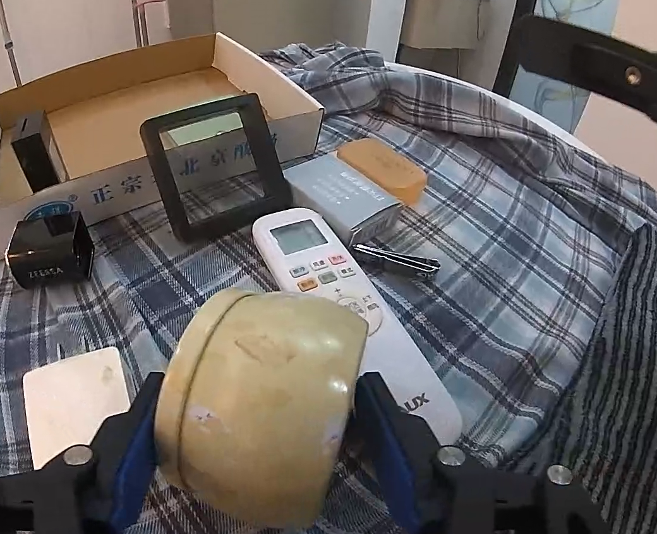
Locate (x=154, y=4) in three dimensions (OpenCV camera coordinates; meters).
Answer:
(-0.655, -1.088, 1.201)

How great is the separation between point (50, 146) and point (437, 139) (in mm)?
300

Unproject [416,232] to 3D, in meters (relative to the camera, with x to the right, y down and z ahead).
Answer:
(0.056, -0.021, 0.239)

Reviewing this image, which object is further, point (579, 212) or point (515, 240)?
point (579, 212)

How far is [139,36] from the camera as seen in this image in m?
1.096

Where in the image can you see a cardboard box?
(151, 194)

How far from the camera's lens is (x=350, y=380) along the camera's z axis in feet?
0.320

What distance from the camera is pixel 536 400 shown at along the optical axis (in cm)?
16.8

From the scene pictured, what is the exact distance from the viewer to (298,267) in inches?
7.19

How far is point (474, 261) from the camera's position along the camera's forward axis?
23.0cm

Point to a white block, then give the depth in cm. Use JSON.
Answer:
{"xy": [74, 404], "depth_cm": 11.4}

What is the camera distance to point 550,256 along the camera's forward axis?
24.8 centimetres

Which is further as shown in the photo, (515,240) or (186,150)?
(515,240)

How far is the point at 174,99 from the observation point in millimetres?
307

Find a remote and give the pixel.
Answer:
(328, 289)

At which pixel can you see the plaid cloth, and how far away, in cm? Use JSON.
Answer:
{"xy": [486, 244], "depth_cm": 24.3}

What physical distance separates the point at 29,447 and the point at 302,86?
0.337m

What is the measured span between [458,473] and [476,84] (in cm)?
288.9

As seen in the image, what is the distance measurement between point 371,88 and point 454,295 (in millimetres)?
206

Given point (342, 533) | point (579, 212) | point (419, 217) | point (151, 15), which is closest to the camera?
point (342, 533)

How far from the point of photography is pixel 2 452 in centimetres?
10.7
